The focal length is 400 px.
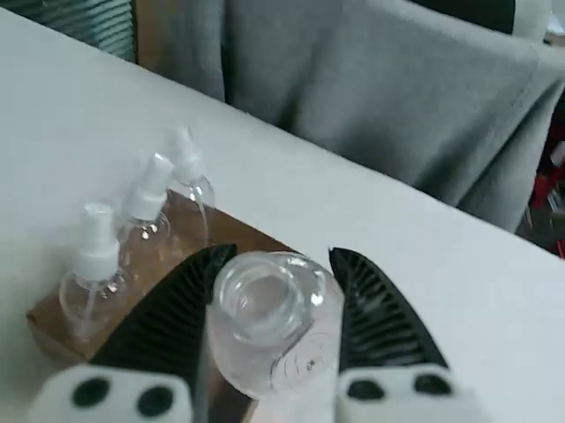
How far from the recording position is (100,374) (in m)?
0.076

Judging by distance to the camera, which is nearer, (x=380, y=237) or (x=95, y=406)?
(x=95, y=406)

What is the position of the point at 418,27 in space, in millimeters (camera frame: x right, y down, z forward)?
(144, -207, 448)

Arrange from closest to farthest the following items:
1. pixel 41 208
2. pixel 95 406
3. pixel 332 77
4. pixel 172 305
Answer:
pixel 95 406 < pixel 172 305 < pixel 41 208 < pixel 332 77

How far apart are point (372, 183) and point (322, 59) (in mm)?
185

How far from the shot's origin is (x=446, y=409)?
0.072 metres

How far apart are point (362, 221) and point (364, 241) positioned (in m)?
0.035

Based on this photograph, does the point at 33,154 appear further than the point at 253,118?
No

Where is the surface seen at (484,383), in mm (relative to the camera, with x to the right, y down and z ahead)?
(184, 164, 381)

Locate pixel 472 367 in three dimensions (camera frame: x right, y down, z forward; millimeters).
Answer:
(178, 152, 391)

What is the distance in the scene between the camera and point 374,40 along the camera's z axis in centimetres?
46.8

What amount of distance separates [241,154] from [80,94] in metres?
0.233

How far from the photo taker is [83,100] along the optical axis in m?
0.535

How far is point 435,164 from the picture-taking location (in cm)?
56.0

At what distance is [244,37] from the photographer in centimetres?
53.7

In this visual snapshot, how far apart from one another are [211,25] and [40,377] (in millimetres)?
451

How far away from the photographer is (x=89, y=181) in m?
0.433

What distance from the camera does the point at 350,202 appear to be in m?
0.531

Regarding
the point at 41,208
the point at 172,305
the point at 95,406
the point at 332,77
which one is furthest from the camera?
the point at 332,77

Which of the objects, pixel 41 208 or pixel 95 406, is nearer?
pixel 95 406

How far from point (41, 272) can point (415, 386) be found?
0.359 meters

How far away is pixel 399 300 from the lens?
0.105 meters

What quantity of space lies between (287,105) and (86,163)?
0.279 metres
